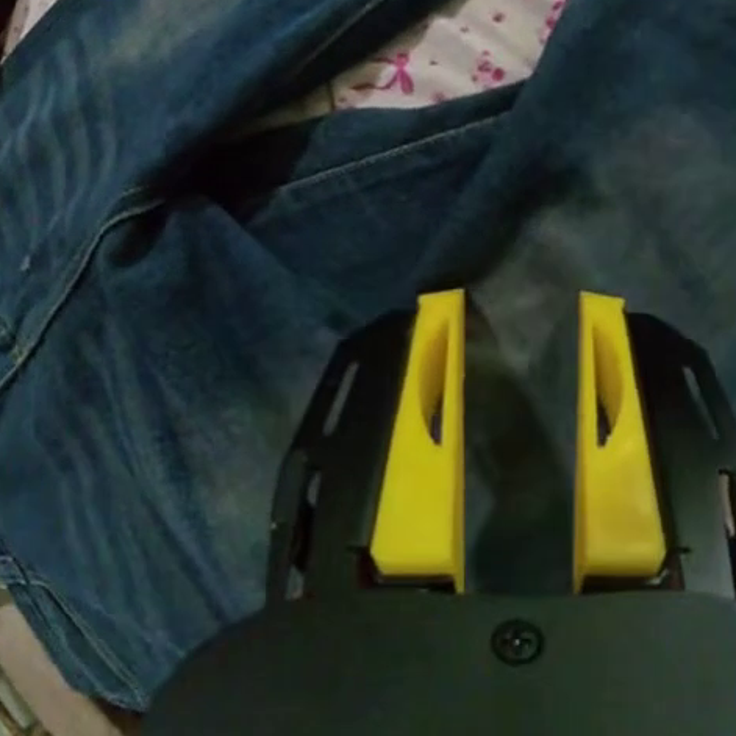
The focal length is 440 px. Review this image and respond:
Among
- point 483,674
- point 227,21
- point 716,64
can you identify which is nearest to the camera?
point 483,674

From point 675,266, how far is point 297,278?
0.519 feet

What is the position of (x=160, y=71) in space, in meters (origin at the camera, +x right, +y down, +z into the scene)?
(-0.133, -0.156, 0.211)

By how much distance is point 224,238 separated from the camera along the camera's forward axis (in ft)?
0.61

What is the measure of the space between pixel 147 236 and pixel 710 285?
0.805 feet

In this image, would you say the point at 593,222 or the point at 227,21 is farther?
the point at 227,21

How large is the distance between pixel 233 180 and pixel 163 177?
3.2 cm

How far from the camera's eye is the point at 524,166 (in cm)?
15.1

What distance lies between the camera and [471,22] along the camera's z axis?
164mm

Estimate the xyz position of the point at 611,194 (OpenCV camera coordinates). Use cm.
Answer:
(9.4, -6.9, 14.6)

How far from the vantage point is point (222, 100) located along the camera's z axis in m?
0.17

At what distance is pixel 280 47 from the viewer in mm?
161

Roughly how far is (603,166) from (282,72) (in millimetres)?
144

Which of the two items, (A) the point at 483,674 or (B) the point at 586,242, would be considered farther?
(B) the point at 586,242

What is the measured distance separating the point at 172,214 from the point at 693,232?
0.23 m

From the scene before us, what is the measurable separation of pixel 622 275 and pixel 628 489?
116 millimetres

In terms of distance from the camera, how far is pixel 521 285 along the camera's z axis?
0.17m

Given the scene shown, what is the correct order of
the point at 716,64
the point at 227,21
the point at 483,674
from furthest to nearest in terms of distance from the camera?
the point at 227,21 → the point at 716,64 → the point at 483,674

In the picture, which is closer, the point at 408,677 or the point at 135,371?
the point at 408,677

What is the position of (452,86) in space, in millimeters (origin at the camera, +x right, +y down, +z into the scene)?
(30, -124, 169)

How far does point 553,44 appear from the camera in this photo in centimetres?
14.2

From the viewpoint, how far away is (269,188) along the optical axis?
18.6cm

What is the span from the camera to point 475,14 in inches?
6.43
